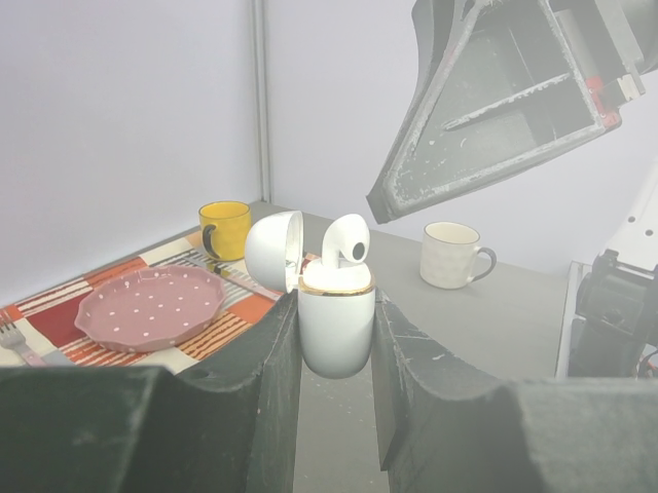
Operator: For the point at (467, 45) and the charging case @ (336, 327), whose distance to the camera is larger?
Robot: point at (467, 45)
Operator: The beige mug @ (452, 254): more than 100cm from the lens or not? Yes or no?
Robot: No
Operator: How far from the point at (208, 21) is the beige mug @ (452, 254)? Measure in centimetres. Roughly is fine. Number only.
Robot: 66
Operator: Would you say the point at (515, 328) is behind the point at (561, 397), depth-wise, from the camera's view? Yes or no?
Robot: Yes
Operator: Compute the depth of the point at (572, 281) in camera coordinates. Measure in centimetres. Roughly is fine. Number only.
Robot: 69
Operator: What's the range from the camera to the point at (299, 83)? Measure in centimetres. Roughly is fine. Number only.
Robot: 90
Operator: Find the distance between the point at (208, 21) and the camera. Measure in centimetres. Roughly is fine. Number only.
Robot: 80
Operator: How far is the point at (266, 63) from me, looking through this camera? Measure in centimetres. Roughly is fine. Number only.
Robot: 93
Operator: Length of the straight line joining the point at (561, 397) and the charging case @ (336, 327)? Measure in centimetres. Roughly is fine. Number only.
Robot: 8
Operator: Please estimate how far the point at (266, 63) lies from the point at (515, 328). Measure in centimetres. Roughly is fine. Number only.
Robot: 77
